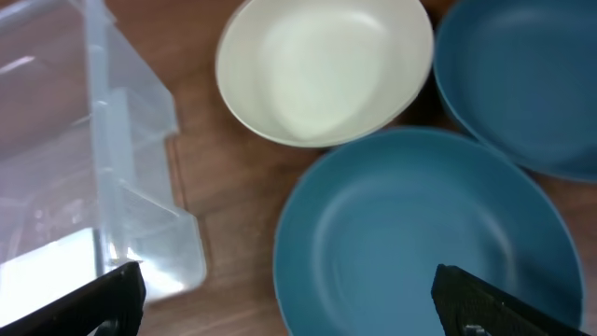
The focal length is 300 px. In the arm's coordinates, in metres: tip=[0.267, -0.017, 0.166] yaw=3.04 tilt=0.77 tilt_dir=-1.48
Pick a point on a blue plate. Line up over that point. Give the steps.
Blue plate: at (421, 244)
Going straight down, the gripper lands at: (334, 273)
Gap right in the picture: about 0.072 m
Gap up in the picture: about 0.023 m
Picture right, in the arm's axes = (cos(yaw), sin(yaw)) = (cos(3.04), sin(3.04)) = (-0.995, 0.101)
Picture up, in the arm's axes = (-sin(yaw), cos(yaw)) = (-0.101, -0.995)
Move = gap right * picture right + gap up * picture up = 0.072 * (-0.995, 0.101) + 0.023 * (-0.101, -0.995) = (-0.074, -0.016) m
New position = tip + move = (0.267, -0.017) + (-0.074, -0.016) = (0.193, -0.033) m
Length of the move = sqrt((-0.074)^2 + (-0.016)^2) = 0.076 m
Already lined up (within 0.02 m)? 0.076 >= 0.02, so no
